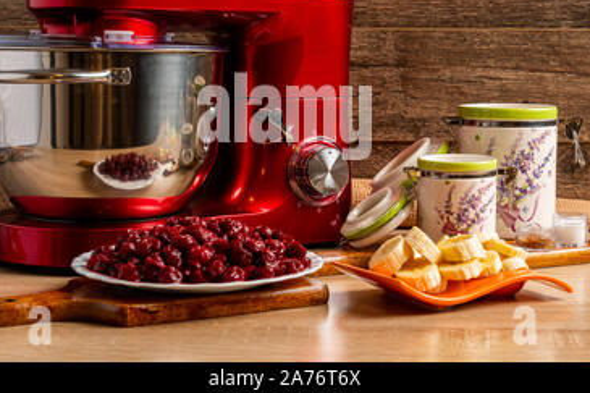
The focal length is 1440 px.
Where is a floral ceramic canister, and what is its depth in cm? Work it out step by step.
Location: (518, 152)
Edge pixels: (497, 104), (540, 228)
Span in the image = √((540 − 497)² + (228 − 104)²) = 131 px
True span ≈ 14.1 cm
Depth = focal length × true span ÷ span in the image = 1440 × 14.1 ÷ 131 = 155.0 cm
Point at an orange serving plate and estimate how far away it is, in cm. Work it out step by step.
Location: (455, 287)
Edge pixels: (333, 264), (571, 288)
Span in the image = √((571 − 333)² + (288 − 264)²) = 239 px
True span ≈ 22.2 cm
Depth = focal length × true span ÷ span in the image = 1440 × 22.2 ÷ 239 = 133.8 cm
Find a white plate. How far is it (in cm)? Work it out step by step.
Location: (194, 287)
Edge pixels: (75, 270), (320, 264)
Span in the image = √((320 − 75)² + (270 − 264)²) = 245 px
True span ≈ 23.1 cm
Depth = focal length × true span ÷ span in the image = 1440 × 23.1 ÷ 245 = 135.8 cm
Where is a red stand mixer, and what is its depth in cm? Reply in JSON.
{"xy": [155, 102], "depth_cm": 144.2}
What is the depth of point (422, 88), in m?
1.88
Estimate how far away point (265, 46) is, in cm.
154.3
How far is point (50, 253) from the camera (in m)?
1.44
